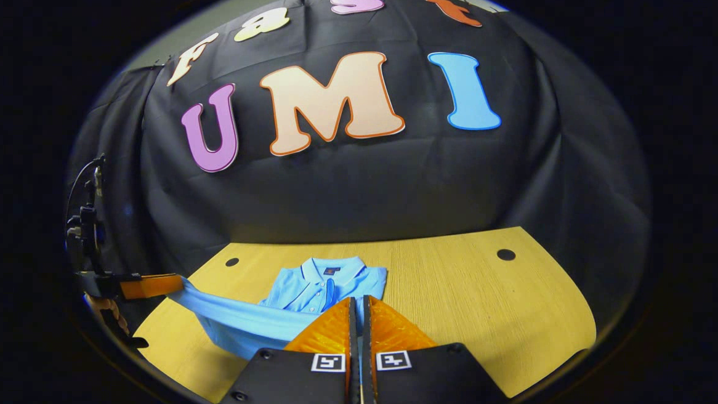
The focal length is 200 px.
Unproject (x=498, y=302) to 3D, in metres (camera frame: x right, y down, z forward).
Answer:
(0.272, 0.213, 0.261)

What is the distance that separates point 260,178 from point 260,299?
374mm

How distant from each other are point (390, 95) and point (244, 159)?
1.475ft

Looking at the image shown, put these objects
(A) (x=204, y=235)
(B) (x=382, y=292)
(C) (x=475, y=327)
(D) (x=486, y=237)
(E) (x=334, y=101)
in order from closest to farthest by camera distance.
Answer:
(C) (x=475, y=327), (B) (x=382, y=292), (E) (x=334, y=101), (D) (x=486, y=237), (A) (x=204, y=235)

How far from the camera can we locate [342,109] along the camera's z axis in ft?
1.436

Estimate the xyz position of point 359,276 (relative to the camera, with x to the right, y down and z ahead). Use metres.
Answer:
(0.001, 0.185, 0.402)

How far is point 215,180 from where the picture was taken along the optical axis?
1.652 feet

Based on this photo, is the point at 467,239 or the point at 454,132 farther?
the point at 467,239

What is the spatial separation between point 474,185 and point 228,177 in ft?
2.376

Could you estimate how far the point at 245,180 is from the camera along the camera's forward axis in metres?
0.529

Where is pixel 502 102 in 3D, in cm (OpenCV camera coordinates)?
(40.6, -33.2, 37.8)

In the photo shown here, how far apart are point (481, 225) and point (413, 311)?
1.255ft

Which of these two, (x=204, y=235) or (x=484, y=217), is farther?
(x=204, y=235)

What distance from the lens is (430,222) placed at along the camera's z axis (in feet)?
1.734

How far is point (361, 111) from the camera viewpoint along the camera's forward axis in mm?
438

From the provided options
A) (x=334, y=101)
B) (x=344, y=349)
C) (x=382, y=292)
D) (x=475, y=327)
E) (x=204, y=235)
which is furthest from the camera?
(x=204, y=235)

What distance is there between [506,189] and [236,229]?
0.897 m

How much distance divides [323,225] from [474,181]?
1.486ft

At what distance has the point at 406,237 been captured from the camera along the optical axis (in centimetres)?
55.4

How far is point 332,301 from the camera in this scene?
13.25 inches

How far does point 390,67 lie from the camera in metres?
0.393

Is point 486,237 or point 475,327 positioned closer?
point 475,327

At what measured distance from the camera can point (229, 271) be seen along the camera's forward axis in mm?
475
